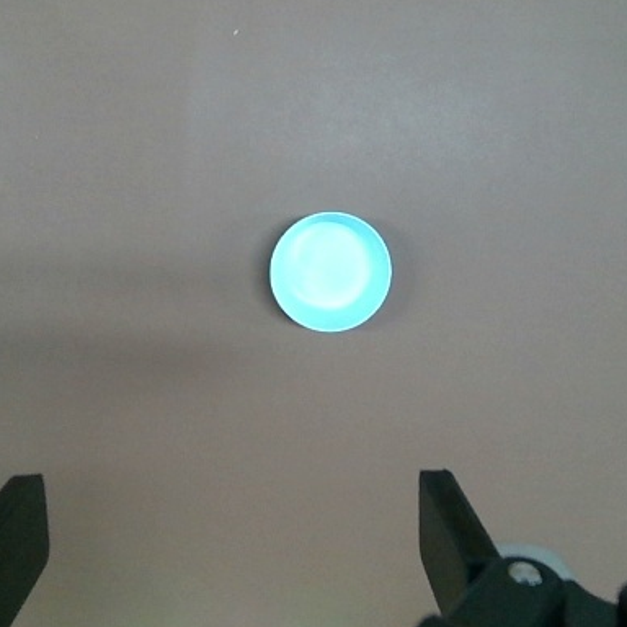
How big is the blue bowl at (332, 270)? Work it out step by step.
Physical size ≈ 12.4 cm
Opposite edges: (270, 272), (392, 272)
Size in pixels = 392 - 270 = 122 px
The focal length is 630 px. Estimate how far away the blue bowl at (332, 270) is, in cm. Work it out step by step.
Depth = focal length * physical size / size in pixels = 630 * 12.4 / 122 = 64.0 cm
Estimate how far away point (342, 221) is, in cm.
64.5
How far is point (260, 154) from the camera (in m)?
0.656
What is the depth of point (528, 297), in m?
0.676
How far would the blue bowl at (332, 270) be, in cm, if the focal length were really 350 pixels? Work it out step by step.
Depth = focal length * physical size / size in pixels = 350 * 12.4 / 122 = 35.6 cm
